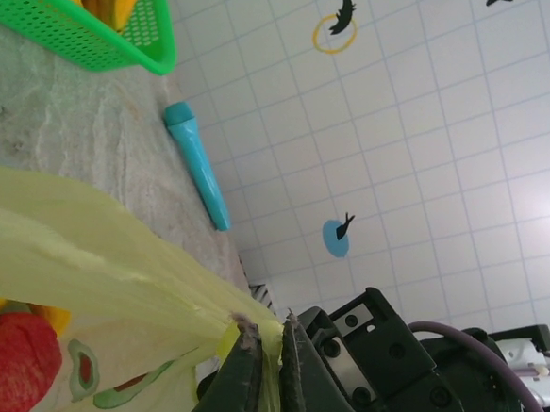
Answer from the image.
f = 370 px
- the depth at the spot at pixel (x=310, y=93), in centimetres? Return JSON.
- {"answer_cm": 71.7}
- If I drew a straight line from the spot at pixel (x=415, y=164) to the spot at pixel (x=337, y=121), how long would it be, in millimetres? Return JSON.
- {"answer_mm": 169}
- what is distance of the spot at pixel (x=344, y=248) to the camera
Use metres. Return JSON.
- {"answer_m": 0.773}
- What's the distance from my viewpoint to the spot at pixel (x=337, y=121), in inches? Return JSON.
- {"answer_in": 28.3}
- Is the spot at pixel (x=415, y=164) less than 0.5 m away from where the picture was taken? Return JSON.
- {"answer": false}
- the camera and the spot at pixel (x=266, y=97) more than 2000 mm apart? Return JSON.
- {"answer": false}
